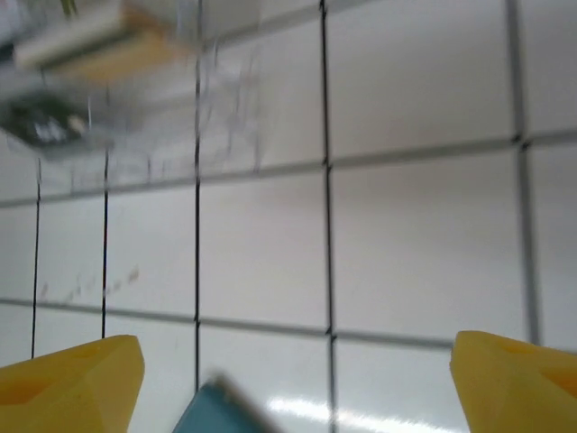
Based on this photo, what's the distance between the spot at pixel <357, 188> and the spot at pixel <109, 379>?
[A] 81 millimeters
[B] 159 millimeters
B
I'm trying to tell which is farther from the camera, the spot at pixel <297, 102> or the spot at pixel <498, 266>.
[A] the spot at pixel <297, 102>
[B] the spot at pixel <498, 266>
A
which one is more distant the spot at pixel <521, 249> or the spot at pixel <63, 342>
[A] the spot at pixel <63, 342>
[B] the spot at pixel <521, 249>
A
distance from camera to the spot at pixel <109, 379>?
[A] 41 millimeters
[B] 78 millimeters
B
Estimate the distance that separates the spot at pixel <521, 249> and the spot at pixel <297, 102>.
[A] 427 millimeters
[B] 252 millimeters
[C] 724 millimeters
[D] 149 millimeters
D
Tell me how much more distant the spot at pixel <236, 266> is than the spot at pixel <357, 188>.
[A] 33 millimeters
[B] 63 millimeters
A
